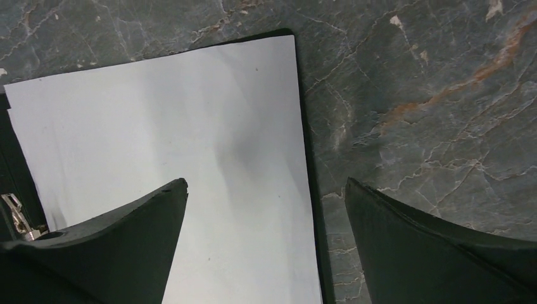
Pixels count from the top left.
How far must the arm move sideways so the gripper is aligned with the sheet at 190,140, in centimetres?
Left 5.0 centimeters.
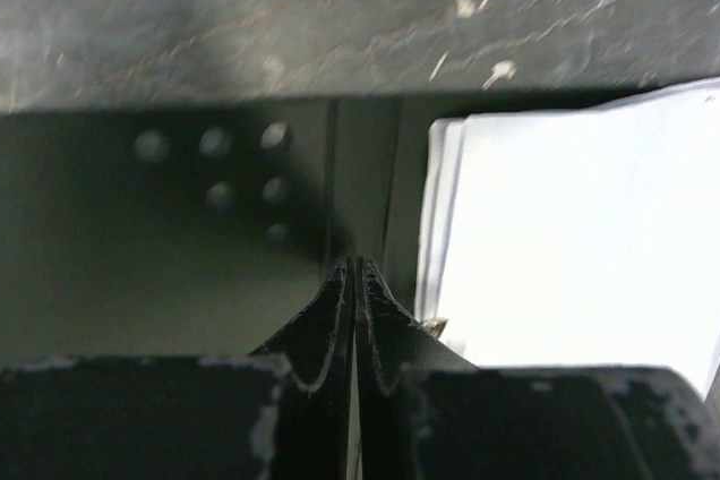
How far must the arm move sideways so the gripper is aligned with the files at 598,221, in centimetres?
Right 10.0 centimeters.
